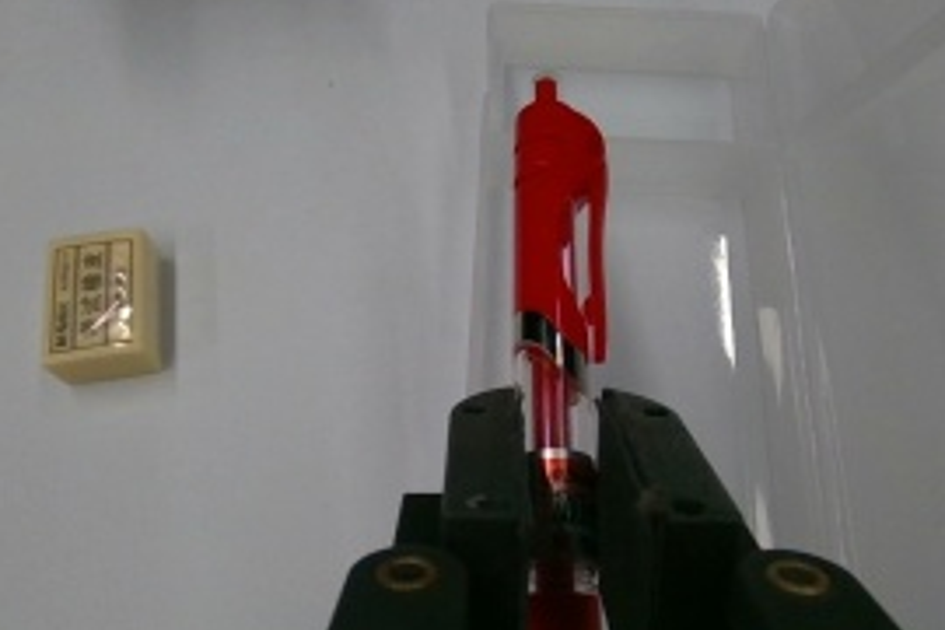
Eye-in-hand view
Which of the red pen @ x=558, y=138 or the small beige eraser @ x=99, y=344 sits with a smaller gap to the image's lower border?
the small beige eraser
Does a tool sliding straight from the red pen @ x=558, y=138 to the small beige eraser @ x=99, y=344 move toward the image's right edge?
no
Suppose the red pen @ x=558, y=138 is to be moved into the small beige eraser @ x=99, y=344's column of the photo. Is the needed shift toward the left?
yes
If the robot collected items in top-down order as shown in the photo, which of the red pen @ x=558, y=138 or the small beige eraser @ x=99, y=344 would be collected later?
the small beige eraser
